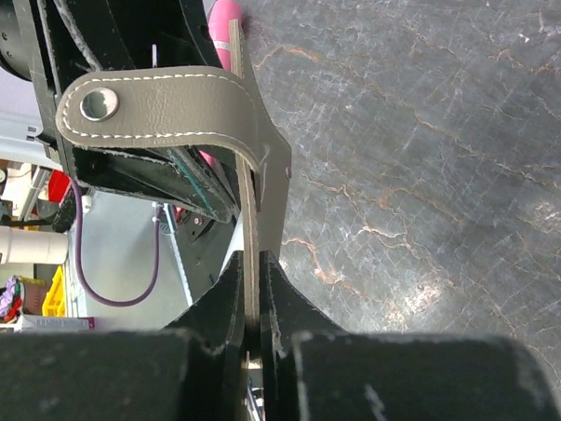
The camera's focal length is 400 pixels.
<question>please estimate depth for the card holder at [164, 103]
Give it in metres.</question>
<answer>0.097 metres</answer>
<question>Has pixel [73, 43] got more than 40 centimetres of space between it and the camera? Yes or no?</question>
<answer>No</answer>
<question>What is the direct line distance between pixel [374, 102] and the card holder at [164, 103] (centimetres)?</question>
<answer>30.8 centimetres</answer>
